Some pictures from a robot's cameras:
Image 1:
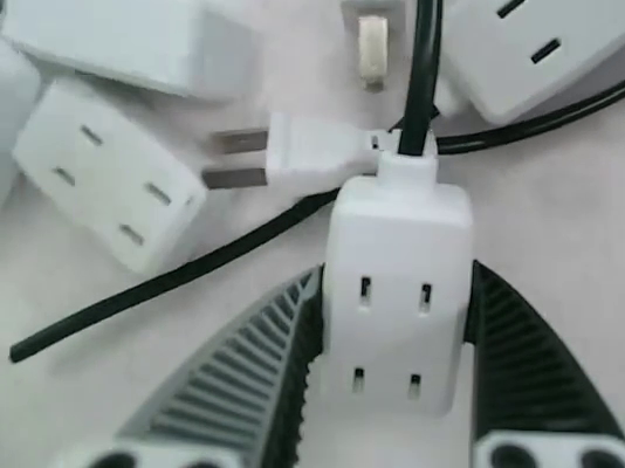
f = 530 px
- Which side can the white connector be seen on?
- left
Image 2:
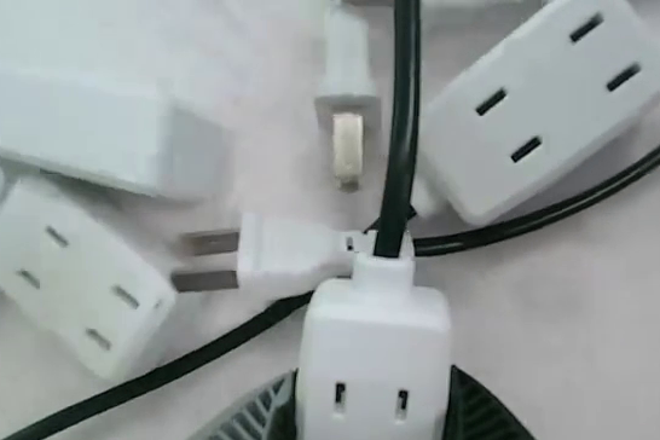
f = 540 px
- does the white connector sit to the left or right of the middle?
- left
